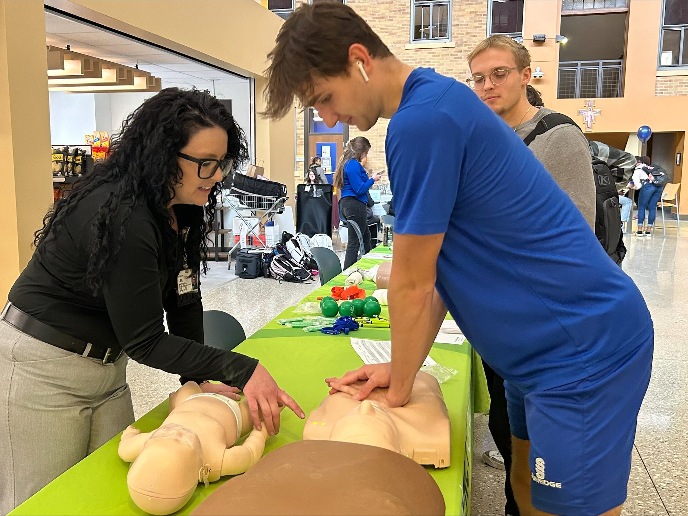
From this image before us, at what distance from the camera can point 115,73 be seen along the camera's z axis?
810 cm

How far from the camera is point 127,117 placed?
1526 millimetres

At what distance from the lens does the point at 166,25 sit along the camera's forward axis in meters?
6.16

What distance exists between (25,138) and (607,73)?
65.5 feet

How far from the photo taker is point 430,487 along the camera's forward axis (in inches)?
40.3

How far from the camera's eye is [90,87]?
882 cm

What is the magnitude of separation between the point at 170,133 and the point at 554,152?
1.23 metres

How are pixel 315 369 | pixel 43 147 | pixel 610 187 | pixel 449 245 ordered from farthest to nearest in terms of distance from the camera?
pixel 43 147 > pixel 610 187 > pixel 315 369 > pixel 449 245

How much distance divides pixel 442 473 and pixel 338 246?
347 inches

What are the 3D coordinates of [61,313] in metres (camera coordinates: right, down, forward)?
(-0.69, 0.14, 1.44)

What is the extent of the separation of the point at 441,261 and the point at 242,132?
0.77 meters

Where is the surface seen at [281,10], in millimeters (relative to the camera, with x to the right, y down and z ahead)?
(-1871, -7343, 17757)

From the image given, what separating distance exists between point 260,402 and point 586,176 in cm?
132

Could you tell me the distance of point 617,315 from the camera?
112 centimetres

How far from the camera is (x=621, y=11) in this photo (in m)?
17.2

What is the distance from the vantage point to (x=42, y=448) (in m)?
1.46

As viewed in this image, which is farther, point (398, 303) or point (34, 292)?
point (34, 292)

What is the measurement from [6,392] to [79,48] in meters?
6.84

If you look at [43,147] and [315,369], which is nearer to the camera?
[315,369]

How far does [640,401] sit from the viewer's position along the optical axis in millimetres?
1236

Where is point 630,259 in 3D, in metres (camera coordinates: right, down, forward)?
(4.27, 0.03, 9.03)

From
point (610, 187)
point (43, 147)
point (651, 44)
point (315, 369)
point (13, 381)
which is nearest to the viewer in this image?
point (13, 381)

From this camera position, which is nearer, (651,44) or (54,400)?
(54,400)
